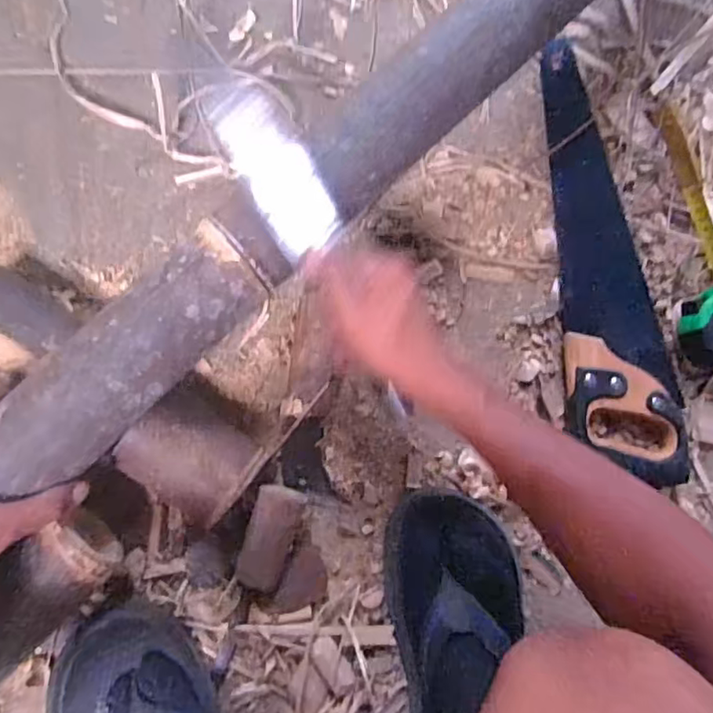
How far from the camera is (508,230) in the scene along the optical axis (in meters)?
0.591

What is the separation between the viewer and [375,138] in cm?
44.8

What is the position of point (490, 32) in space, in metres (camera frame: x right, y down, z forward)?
(0.106, -0.255, 0.460)

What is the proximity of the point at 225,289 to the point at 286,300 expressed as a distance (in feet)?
0.399

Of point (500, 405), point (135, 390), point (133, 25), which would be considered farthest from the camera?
point (133, 25)

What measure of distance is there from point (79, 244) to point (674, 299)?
0.578 m

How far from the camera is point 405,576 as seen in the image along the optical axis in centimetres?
53.7

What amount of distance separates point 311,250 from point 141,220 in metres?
0.205

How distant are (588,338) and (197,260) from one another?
0.366 metres

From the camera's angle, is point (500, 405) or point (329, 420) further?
point (329, 420)

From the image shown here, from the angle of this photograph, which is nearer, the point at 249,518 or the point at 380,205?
the point at 249,518

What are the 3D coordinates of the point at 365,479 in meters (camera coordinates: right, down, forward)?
(0.008, 0.114, 0.553)

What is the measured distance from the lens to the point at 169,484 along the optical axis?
48.5 cm

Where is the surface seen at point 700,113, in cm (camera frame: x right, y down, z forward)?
(36.2, -25.6, 61.3)

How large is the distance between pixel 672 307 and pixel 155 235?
0.510m

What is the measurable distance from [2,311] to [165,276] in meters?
0.153

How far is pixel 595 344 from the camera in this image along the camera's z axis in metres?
0.564

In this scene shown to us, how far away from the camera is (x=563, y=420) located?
56.8 cm

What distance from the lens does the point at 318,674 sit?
1.688 feet

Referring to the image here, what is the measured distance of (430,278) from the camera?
57.4 cm

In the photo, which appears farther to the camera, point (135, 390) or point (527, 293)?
point (527, 293)

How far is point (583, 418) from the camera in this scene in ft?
1.806

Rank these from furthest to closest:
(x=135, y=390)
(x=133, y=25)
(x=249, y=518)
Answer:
(x=133, y=25)
(x=249, y=518)
(x=135, y=390)
